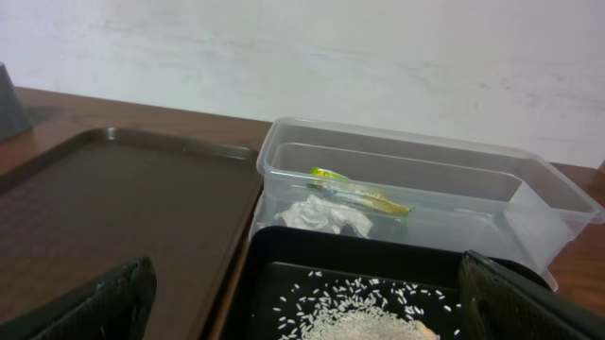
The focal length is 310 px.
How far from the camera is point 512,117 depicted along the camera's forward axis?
55.7 centimetres

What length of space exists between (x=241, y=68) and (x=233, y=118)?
0.099m

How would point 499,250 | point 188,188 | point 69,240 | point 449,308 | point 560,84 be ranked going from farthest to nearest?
point 560,84, point 188,188, point 499,250, point 69,240, point 449,308

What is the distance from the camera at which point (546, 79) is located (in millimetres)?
520

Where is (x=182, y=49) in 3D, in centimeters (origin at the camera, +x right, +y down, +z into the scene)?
(-21.4, -21.9, 56.0)

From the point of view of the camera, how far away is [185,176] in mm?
424

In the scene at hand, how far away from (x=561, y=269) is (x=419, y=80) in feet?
1.135

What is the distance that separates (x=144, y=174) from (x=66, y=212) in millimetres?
99

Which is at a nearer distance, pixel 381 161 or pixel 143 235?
pixel 143 235

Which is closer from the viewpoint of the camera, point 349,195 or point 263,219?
point 349,195

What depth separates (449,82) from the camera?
0.539m

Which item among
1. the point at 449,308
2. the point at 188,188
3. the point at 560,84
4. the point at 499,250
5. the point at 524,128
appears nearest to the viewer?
the point at 449,308

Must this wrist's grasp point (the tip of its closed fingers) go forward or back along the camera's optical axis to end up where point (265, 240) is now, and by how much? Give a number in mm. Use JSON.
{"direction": "forward", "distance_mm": 200}

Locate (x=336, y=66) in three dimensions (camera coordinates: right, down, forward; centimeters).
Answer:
(6.5, -18.2, 54.6)

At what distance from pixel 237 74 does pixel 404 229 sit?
1.349 feet

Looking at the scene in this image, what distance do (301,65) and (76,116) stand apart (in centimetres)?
41.3

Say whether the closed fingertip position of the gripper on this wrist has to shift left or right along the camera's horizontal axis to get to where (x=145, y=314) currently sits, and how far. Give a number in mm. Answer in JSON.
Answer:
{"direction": "left", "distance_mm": 46}

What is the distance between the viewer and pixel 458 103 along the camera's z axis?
0.556m

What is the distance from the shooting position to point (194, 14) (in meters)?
0.528

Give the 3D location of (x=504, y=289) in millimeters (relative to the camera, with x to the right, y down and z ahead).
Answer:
(48, 28, 71)

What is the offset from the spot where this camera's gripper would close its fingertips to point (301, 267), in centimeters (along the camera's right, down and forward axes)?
(0.1, 6.5, 21.5)

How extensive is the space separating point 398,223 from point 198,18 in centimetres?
47.3

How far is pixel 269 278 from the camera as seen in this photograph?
0.970 feet

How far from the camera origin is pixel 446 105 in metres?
0.559

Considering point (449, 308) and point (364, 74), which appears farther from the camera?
point (364, 74)

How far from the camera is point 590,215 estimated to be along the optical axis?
28.1 cm

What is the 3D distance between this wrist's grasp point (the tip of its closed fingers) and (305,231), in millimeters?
199
